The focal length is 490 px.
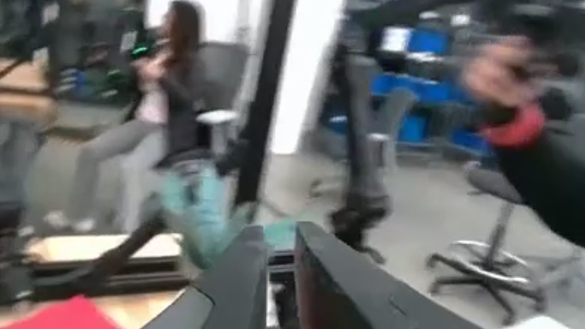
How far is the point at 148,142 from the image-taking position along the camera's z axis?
2456 mm

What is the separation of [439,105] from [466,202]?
1404 millimetres

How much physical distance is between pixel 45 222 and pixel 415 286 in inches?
82.30

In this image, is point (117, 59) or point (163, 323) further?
point (117, 59)

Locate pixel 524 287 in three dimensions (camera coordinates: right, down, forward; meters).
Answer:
(1.349, 0.725, 3.029)

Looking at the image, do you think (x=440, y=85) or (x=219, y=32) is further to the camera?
(x=440, y=85)

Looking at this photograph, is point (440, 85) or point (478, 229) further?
point (440, 85)

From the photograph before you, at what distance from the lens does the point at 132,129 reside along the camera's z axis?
8.087ft

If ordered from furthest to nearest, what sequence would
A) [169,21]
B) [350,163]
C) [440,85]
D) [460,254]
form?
[440,85]
[460,254]
[169,21]
[350,163]

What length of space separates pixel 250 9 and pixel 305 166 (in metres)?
1.727

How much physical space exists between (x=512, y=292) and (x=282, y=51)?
2.842 metres

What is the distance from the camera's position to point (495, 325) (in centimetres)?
271.9

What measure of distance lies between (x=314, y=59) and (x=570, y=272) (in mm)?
2945

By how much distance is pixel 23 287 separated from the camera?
22.95 inches

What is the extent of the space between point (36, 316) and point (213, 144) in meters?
2.052

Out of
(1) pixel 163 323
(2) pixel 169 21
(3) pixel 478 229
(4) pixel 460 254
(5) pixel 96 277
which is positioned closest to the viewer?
(1) pixel 163 323

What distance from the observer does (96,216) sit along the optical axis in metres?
2.662

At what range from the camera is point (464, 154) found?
5979 mm

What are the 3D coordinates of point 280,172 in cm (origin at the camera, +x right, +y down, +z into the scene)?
(-12.5, 7.5, 455.9)

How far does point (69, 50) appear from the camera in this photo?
8.337ft

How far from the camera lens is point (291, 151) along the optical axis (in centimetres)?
525.7

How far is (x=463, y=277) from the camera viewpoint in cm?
304.1

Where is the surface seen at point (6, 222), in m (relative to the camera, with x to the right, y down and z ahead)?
(-0.351, 0.071, 0.556)
